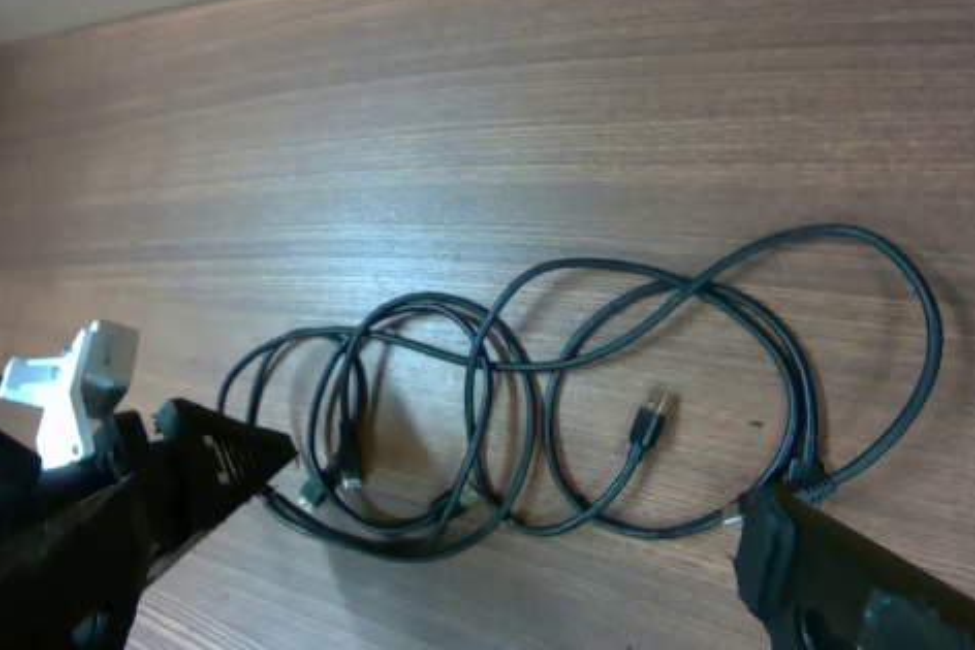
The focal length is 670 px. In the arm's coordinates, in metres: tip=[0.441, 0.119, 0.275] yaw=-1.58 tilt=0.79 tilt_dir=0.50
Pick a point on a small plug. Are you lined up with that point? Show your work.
Small plug: pixel (647, 430)
Spot straight below the gripper: (704, 465)
Offset right in the image ~ -0.025 m
Offset up in the image ~ 0.018 m
Image right, in the arm's axes = (cos(yaw), sin(yaw)) = (cos(-1.58), sin(-1.58)) = (-0.009, -1.000)
Image up, in the arm's axes = (-sin(yaw), cos(yaw)) = (1.000, -0.009)
Move = offset right * image right + offset up * image up = -0.025 * (-0.009, -1.000) + 0.018 * (1.000, -0.009) = (0.018, 0.025) m
Target = tip + move = (0.441, 0.119) + (0.018, 0.025) = (0.459, 0.144) m
Length of the move = sqrt(0.018**2 + 0.025**2) = 0.031 m
Lined up (within 0.02 m)? 0.031 >= 0.02, so no
